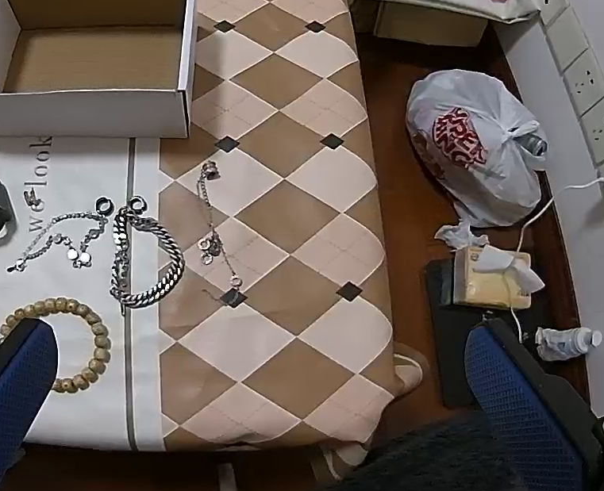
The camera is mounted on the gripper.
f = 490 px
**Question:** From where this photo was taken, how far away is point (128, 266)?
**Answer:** 33.9 cm

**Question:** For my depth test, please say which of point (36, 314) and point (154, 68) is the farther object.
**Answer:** point (154, 68)

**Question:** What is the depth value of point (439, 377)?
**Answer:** 79.4 cm

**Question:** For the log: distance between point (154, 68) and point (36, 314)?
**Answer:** 22.3 cm

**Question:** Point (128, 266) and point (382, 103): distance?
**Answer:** 71.7 cm

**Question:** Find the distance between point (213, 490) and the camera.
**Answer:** 69.5 cm

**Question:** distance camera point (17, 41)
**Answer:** 36.6 cm

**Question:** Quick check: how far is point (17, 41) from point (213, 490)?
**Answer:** 67.5 cm

